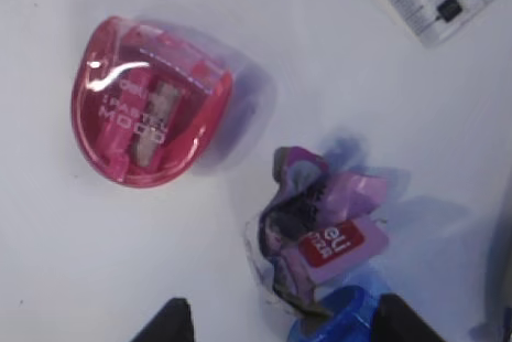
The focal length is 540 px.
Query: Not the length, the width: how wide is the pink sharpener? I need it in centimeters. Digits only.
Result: 3.8
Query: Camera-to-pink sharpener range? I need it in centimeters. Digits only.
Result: 13.8
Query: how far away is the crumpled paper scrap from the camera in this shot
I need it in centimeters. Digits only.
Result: 13.5
